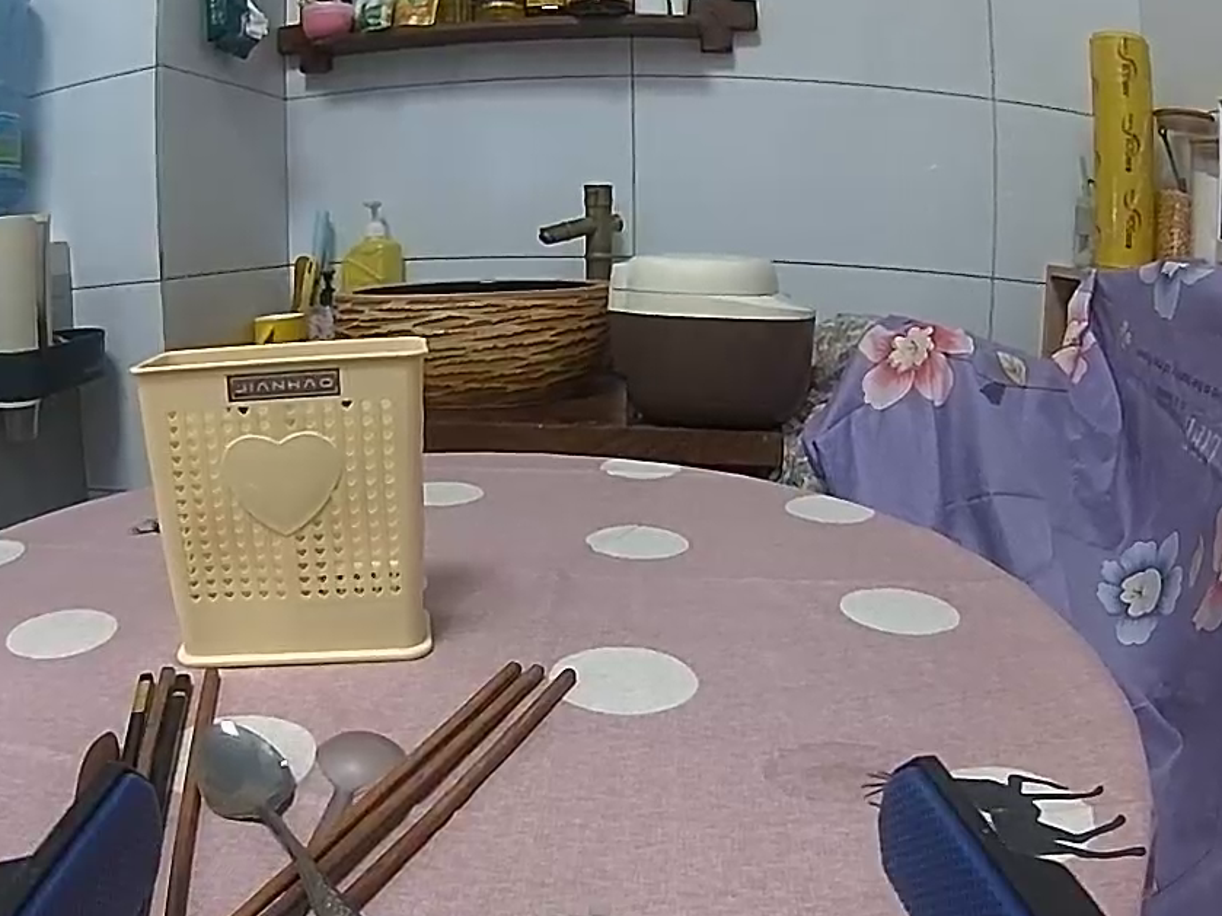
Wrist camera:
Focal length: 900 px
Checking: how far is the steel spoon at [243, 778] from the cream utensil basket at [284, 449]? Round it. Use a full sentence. The 3D distance between the steel spoon at [243, 778] and the cream utensil basket at [284, 449] comes to 6in.
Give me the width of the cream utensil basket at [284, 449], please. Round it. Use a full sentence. The width across the cream utensil basket at [284, 449] works out to 5in.
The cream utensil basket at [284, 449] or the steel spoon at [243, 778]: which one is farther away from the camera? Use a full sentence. In terms of distance to the camera, between the cream utensil basket at [284, 449] and the steel spoon at [243, 778] the larger belongs to the cream utensil basket.
